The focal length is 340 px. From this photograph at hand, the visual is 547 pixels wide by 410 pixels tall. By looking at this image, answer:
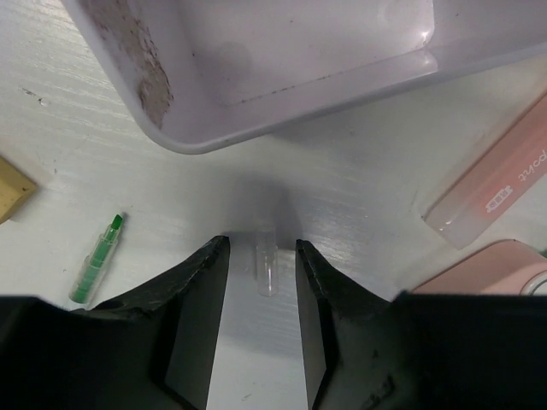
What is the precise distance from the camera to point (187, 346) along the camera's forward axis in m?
0.08

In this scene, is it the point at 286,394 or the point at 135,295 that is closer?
the point at 135,295

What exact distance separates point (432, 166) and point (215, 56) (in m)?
0.10

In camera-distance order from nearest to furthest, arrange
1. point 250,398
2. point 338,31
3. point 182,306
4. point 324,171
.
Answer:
point 182,306, point 338,31, point 324,171, point 250,398

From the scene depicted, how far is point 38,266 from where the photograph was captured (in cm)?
14.8

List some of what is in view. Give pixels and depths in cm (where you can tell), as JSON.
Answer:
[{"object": "small clear cap", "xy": [267, 260]}, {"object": "pink highlighter", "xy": [496, 184], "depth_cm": 13.7}, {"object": "tan eraser", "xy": [13, 188], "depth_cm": 12.5}]

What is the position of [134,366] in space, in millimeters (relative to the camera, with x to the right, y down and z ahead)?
(-23, 27, 56)

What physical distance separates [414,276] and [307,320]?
0.292 ft

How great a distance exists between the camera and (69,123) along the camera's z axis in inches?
5.04

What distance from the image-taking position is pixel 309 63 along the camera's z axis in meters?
0.12

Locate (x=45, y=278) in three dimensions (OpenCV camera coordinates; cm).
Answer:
(-10.3, 3.2, 15.1)

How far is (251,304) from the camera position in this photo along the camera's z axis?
164 millimetres

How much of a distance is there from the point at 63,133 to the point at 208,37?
0.220 ft

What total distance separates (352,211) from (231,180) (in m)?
0.06

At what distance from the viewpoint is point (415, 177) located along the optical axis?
0.15 m

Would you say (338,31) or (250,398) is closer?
(338,31)

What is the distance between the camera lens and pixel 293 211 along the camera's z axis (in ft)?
0.48

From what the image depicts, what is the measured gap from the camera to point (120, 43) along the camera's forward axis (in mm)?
55
